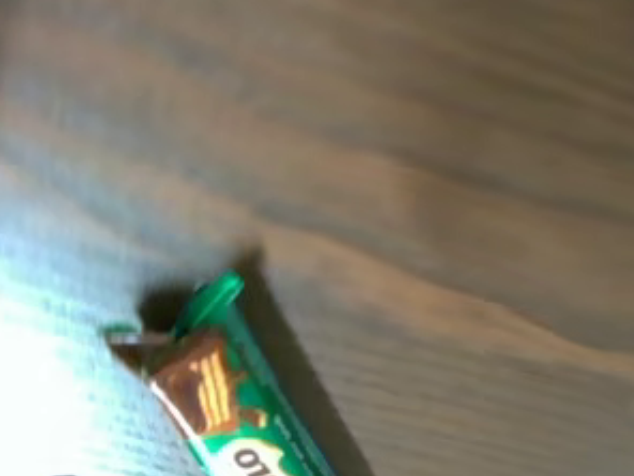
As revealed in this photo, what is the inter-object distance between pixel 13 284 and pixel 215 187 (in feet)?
0.19

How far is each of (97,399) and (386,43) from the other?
12.5cm

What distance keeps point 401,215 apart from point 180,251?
0.06 metres

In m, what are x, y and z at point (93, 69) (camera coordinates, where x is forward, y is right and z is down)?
(0.186, -0.055, -0.042)

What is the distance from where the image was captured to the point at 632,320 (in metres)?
0.20

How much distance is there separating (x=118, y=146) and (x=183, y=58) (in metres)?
0.03

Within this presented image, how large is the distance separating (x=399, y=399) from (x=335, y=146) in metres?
0.07

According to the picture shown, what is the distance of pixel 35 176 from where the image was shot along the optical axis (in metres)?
0.19

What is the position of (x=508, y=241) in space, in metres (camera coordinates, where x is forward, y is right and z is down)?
(0.193, 0.055, 0.001)

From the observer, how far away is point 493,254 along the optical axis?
0.19 m

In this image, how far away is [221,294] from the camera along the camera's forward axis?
0.18 meters

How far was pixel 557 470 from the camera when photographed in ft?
0.67

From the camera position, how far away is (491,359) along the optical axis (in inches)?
7.81

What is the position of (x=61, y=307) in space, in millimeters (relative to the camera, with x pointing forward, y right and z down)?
(196, -68, 19)

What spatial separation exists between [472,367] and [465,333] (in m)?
0.01

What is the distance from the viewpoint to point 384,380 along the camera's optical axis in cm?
19.9

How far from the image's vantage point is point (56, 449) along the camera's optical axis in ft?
0.66

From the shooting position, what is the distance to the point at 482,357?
198mm
